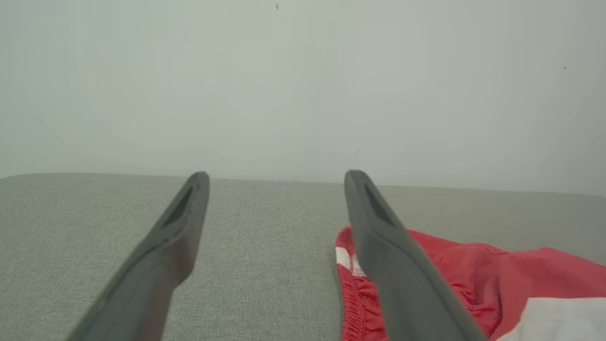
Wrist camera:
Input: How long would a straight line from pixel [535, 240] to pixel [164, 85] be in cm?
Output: 58.7 cm
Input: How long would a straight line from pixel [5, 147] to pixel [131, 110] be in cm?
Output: 24.9 cm
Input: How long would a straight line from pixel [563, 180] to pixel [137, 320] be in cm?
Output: 93.1 cm
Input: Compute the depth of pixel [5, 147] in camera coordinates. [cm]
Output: 54.4 cm
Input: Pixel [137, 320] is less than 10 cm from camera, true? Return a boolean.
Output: true
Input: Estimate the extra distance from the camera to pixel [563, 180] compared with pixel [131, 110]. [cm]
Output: 20.6 cm
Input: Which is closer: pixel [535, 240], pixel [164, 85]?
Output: pixel [535, 240]
